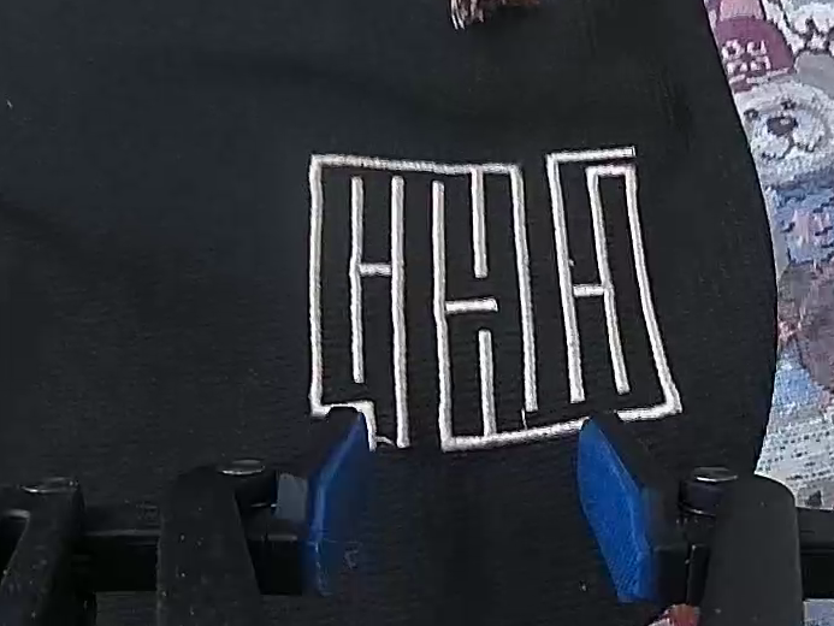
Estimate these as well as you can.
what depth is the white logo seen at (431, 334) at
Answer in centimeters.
20.6

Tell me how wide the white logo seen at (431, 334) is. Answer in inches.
3.2

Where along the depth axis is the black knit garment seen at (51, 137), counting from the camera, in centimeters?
23.9

